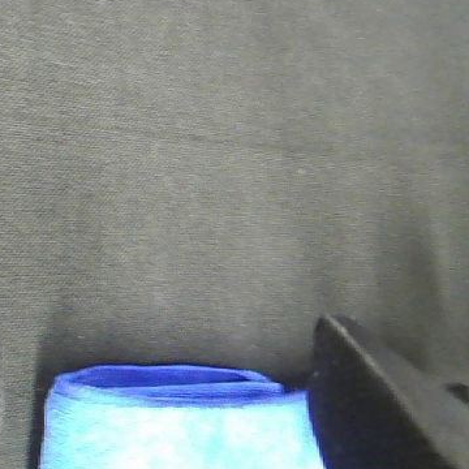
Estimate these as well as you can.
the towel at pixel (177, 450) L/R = Right.
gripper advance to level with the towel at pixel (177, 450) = 109 millimeters.
